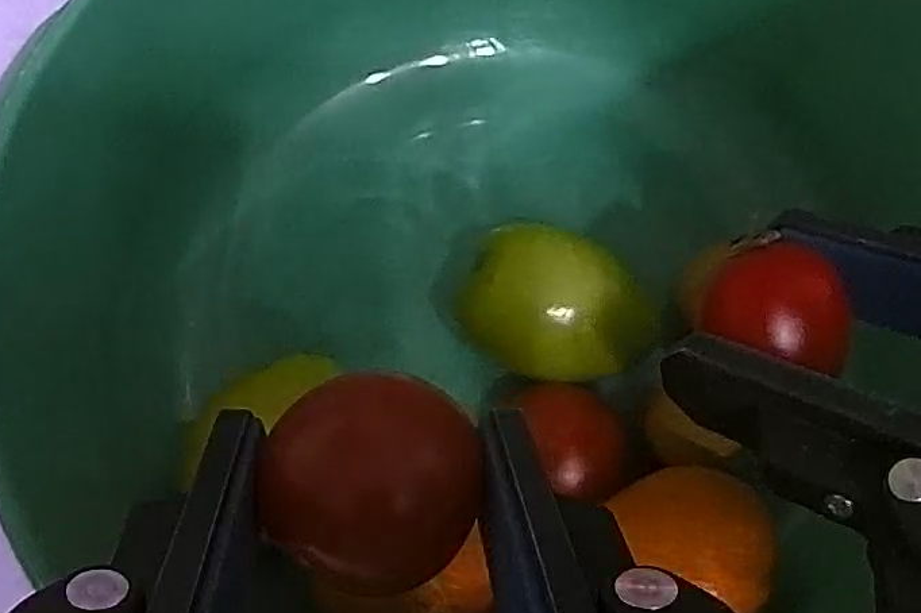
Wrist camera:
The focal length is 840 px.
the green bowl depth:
211 mm
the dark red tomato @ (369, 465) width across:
29 mm
